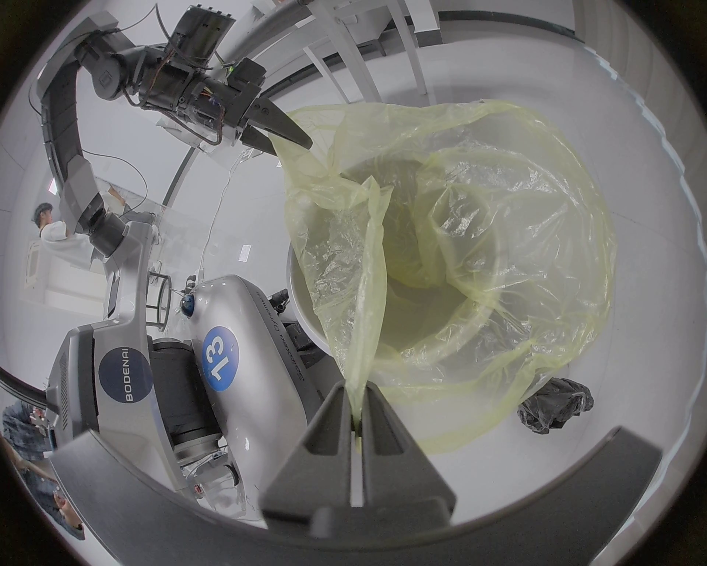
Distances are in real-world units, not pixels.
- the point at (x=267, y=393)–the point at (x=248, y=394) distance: 3.1 centimetres
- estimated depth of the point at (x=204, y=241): 93.1 centimetres
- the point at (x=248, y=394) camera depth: 21.5 centimetres
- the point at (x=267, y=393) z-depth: 21.5 centimetres
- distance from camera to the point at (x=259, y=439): 19.5 centimetres
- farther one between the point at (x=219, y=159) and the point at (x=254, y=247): The point at (x=219, y=159)
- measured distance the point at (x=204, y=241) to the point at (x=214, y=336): 99.6 centimetres
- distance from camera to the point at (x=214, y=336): 25.4 centimetres
